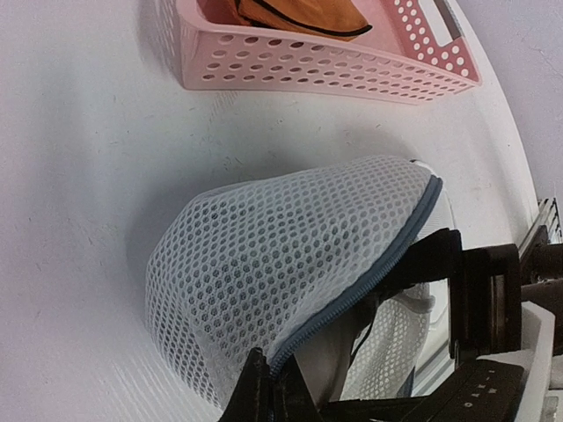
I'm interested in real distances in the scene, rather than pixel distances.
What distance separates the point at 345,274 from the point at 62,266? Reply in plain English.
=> Looks like 17.3 cm.
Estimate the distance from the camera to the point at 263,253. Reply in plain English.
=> Maybe 11.3 cm.
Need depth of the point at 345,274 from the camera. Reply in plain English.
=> Its depth is about 9.2 cm.
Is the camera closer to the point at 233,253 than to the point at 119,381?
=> Yes.
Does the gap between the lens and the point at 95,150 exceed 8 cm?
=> Yes.
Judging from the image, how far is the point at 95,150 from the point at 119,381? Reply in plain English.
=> Somewhere around 15.6 cm.
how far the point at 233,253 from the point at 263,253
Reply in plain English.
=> I get 1.5 cm.
